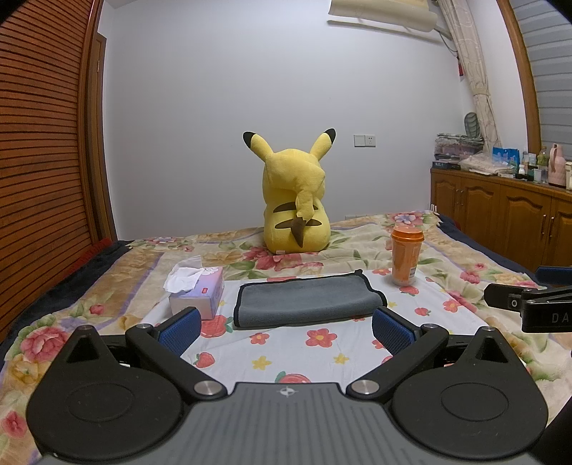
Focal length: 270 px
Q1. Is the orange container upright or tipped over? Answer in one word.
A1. Upright

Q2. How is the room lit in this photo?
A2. Brightly and fairly evenly

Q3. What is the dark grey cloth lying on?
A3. It is lying on a white cloth with a flower and strawberry pattern.

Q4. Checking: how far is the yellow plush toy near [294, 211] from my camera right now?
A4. 86.3 cm

